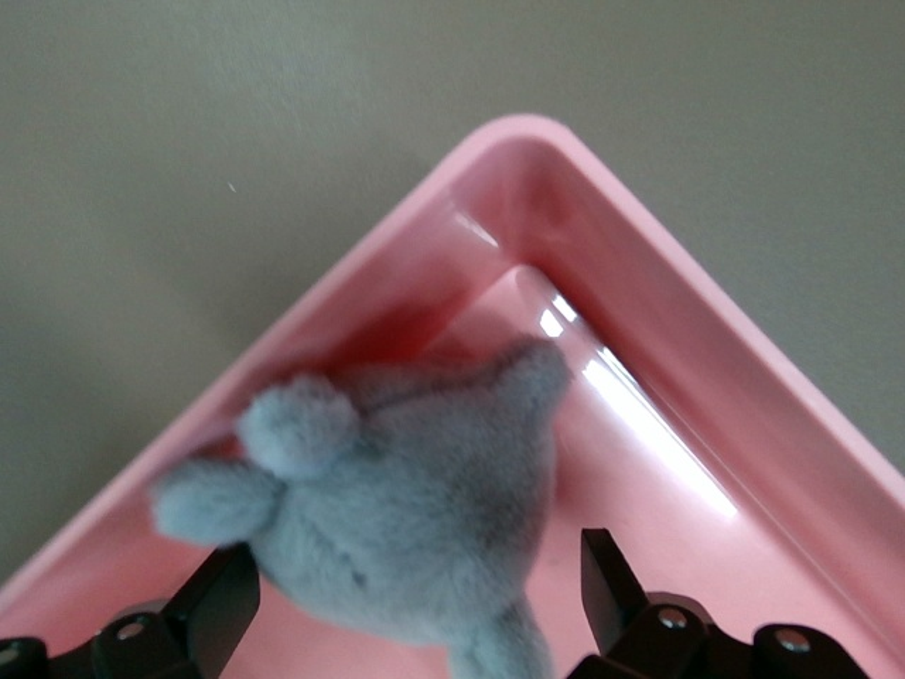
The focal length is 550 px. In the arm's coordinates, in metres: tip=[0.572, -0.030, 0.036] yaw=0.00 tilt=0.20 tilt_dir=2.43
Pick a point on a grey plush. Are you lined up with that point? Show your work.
Grey plush: pixel (403, 518)
Going straight down, the gripper lands at: (419, 540)
Gap right in the image: about 0.004 m
Gap up in the image: about 0.018 m
Image right, in the arm's axes = (cos(yaw), sin(yaw)) = (cos(0.00), sin(0.00)) = (1.000, 0.000)
Image up, in the arm's axes = (-sin(yaw), cos(yaw)) = (0.000, 1.000)
Move = gap right * image right + gap up * image up = 0.004 * (1.000, 0.000) + 0.018 * (0.000, 1.000) = (0.004, 0.018) m
Goal = tip + move = (0.572, -0.030) + (0.004, 0.018) = (0.576, -0.012) m
Distance to move = sqrt(0.004^2 + 0.018^2) = 0.018 m
Lined up (within 0.02 m)? 0.018 < 0.02, so yes
